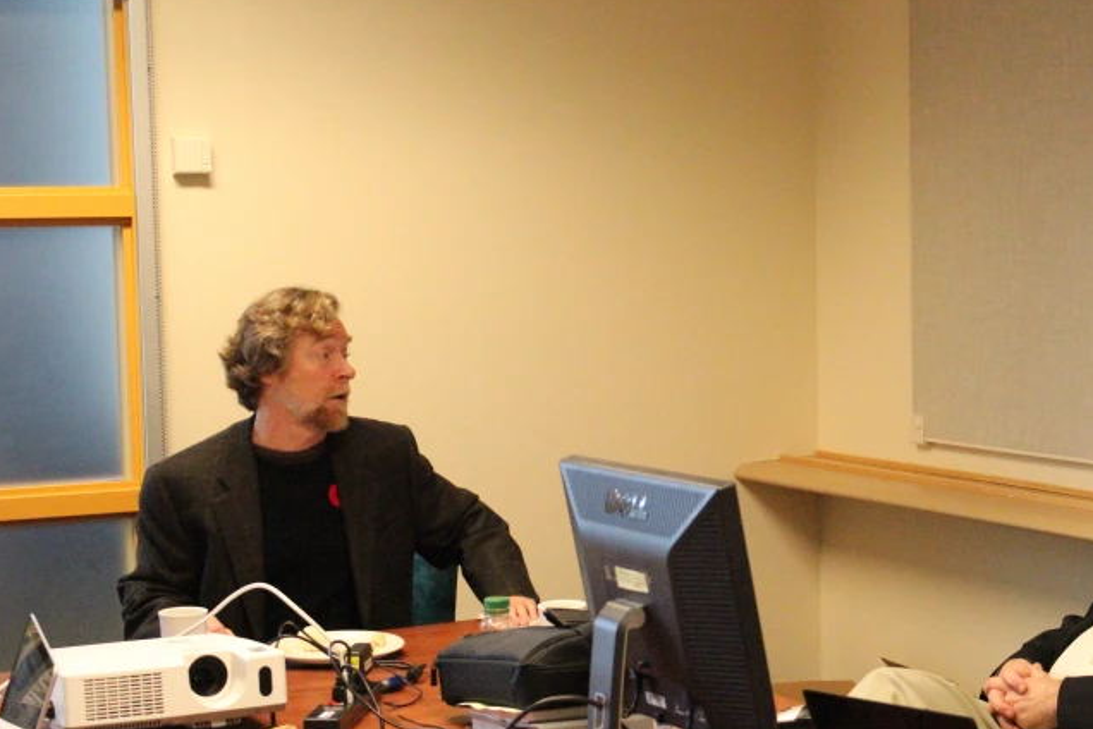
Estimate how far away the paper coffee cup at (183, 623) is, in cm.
275.8
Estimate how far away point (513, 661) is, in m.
2.369
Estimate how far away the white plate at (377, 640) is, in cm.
296.7
